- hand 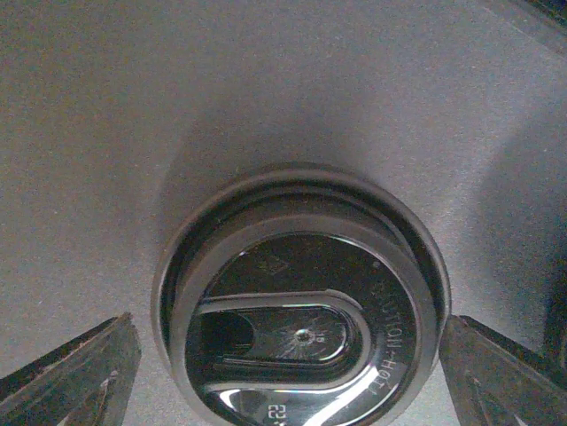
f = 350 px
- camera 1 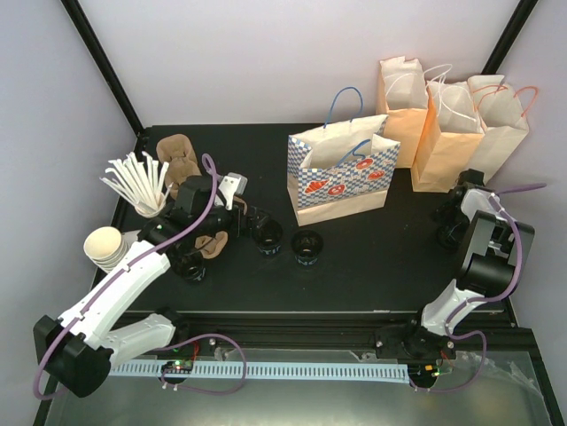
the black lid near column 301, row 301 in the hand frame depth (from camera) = 9 cm.
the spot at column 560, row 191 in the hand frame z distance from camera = 12 cm.
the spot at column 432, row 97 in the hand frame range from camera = 11 cm.
